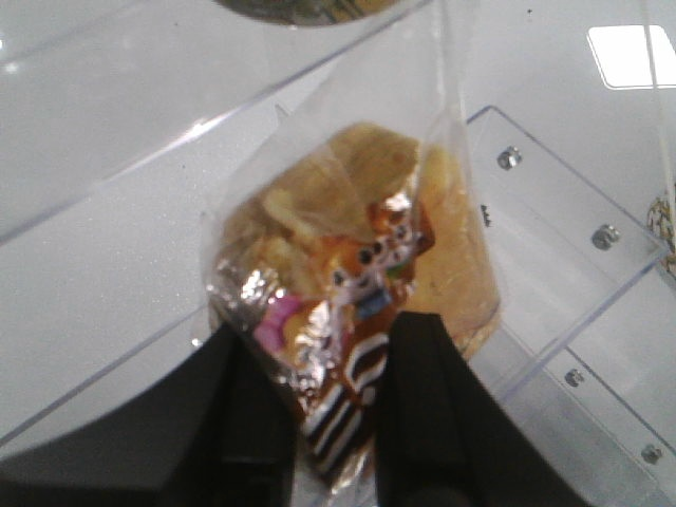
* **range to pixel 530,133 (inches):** 14.2
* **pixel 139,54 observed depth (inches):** 15.3
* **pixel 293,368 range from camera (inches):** 3.5
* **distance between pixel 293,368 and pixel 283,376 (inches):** 0.1
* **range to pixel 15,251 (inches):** 12.0
